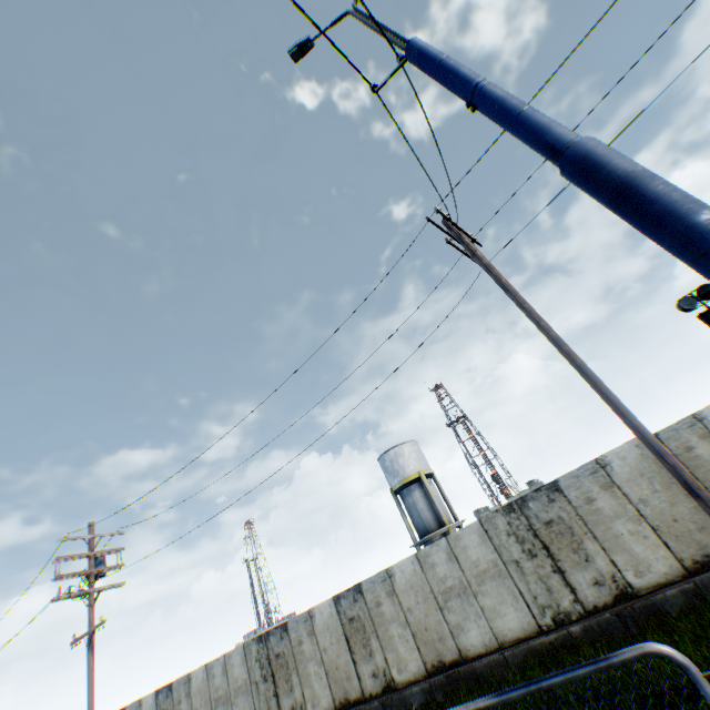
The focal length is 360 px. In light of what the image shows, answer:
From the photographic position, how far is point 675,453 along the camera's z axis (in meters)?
11.2

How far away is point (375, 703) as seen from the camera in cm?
1088

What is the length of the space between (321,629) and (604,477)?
10.6 meters

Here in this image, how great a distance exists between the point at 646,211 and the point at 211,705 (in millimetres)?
20510

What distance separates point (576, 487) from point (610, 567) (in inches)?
75.1

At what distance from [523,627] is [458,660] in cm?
216

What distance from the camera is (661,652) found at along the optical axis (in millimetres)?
2285

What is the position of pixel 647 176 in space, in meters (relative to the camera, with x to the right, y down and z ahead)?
(1.91, -1.16, 2.32)

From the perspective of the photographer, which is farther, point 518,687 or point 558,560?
point 558,560

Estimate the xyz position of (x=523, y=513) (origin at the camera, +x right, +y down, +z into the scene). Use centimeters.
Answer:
(483, 454, 1020)

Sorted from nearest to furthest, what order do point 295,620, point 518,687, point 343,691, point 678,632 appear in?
point 518,687 → point 678,632 → point 343,691 → point 295,620

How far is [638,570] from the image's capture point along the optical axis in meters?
8.57

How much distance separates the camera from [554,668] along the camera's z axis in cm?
780

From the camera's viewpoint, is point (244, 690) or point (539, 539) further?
point (244, 690)

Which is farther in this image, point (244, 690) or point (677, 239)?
point (244, 690)

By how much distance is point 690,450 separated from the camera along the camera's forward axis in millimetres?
11039

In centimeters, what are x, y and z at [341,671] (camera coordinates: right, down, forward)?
(-46, 1048, 1175)

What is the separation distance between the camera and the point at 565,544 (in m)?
9.48

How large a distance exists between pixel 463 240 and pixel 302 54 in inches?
197

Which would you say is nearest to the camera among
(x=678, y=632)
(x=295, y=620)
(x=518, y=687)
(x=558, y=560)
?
(x=518, y=687)

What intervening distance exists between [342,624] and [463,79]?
1484cm

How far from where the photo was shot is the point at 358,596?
12.1 meters

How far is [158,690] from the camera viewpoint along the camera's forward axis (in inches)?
627
